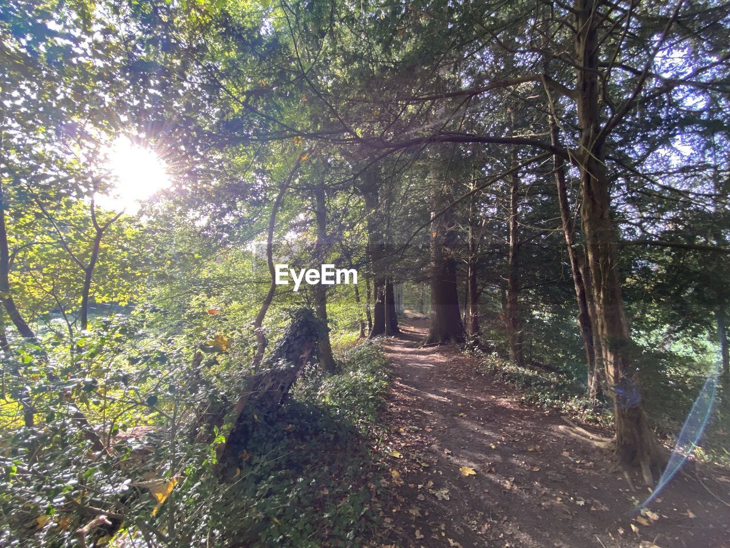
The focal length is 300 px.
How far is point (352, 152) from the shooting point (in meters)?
4.07

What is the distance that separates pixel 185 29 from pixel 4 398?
351 centimetres

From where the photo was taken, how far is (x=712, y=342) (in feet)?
12.2

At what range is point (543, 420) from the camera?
4754 mm

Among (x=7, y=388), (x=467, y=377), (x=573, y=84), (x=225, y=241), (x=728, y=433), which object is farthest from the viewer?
(x=467, y=377)

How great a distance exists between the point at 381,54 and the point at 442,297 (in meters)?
7.67

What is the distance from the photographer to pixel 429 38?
11.0ft

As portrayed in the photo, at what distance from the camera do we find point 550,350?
21.0ft

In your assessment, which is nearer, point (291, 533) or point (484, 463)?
point (291, 533)

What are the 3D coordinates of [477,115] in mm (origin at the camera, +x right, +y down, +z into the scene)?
(1769, -2507, 4730)

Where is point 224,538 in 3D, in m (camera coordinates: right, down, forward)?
(-1.12, 2.11, 2.39)

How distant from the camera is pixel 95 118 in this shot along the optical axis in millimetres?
3785

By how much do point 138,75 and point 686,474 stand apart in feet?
22.8

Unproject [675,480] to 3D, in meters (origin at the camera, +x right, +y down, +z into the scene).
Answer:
(3.21, 2.13, 3.09)

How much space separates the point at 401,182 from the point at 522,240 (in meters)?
4.01

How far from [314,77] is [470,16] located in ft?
5.74

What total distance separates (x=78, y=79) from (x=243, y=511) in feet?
15.7

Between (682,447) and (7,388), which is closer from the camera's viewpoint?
(7,388)

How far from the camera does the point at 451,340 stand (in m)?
10.2

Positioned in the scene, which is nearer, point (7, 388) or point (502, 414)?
point (7, 388)

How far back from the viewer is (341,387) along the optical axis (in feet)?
17.9

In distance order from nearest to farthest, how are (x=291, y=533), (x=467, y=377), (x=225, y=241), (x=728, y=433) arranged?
(x=291, y=533) < (x=728, y=433) < (x=225, y=241) < (x=467, y=377)

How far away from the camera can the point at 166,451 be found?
7.09 feet
